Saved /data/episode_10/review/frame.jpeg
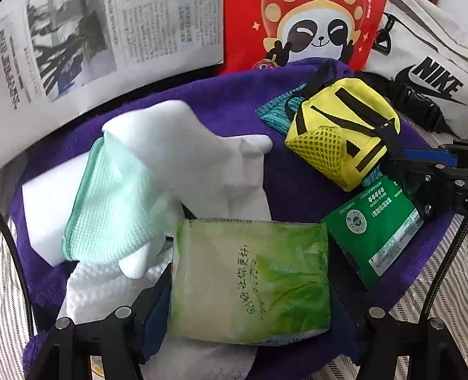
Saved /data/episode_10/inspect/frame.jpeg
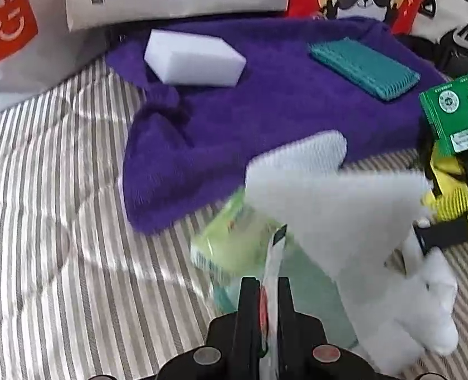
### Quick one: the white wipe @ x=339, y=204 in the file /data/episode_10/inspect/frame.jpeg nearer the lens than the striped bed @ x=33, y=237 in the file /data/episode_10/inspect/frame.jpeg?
Yep

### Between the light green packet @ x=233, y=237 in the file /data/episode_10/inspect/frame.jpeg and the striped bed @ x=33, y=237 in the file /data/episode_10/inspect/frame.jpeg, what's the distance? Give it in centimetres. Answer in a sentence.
The distance from the light green packet @ x=233, y=237 in the file /data/episode_10/inspect/frame.jpeg to the striped bed @ x=33, y=237 in the file /data/episode_10/inspect/frame.jpeg is 14.2 cm.

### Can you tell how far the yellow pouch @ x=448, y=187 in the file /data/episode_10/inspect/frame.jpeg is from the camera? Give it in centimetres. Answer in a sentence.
The image puts the yellow pouch @ x=448, y=187 in the file /data/episode_10/inspect/frame.jpeg at a depth of 23.6 cm.

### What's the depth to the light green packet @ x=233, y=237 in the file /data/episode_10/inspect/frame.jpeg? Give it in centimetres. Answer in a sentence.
Looking through the camera, the light green packet @ x=233, y=237 in the file /data/episode_10/inspect/frame.jpeg is about 19.2 cm away.

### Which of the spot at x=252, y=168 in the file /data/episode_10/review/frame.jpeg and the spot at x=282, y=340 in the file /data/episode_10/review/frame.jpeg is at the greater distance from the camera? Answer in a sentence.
Of the spot at x=252, y=168 in the file /data/episode_10/review/frame.jpeg and the spot at x=282, y=340 in the file /data/episode_10/review/frame.jpeg, the one sitting further away is the spot at x=252, y=168 in the file /data/episode_10/review/frame.jpeg.

